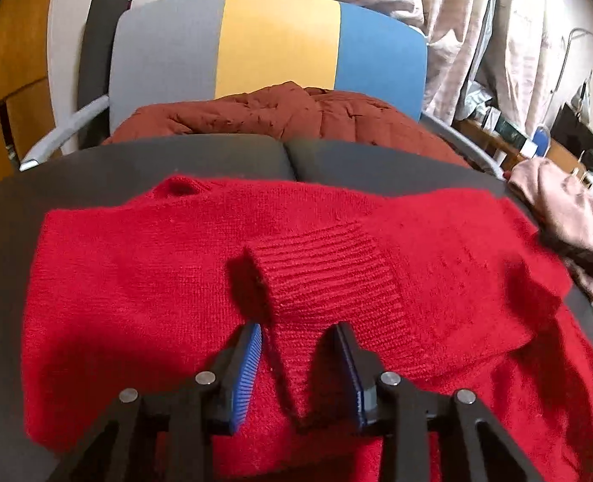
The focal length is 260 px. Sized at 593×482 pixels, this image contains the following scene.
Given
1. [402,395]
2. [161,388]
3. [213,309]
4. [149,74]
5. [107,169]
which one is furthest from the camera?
[149,74]

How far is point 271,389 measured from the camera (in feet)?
0.327

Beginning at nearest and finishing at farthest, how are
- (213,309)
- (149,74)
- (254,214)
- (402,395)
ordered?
1. (402,395)
2. (213,309)
3. (254,214)
4. (149,74)

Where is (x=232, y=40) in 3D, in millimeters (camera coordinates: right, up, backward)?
(-195, 629, -618)

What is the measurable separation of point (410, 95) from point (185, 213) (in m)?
0.986

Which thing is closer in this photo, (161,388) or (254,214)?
(161,388)

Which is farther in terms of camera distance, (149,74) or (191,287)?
(149,74)

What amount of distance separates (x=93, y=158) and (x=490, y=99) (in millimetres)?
1610

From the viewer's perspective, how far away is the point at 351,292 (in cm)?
12.3

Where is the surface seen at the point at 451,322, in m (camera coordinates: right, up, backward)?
(0.090, -0.046, -0.127)

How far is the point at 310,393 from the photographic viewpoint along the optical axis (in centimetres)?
9.8

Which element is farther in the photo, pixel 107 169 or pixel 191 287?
pixel 107 169

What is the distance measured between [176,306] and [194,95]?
801 mm

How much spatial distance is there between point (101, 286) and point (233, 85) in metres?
0.784

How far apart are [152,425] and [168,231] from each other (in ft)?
0.398

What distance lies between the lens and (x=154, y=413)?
0.058m

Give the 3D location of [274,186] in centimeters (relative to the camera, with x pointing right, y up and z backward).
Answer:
(-1.5, 3.8, -17.9)

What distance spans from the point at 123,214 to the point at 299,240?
127 millimetres

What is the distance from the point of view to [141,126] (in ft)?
1.477

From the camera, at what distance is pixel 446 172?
14.65 inches

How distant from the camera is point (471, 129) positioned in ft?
3.330

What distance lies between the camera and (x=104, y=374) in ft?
0.299

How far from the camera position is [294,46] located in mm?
664
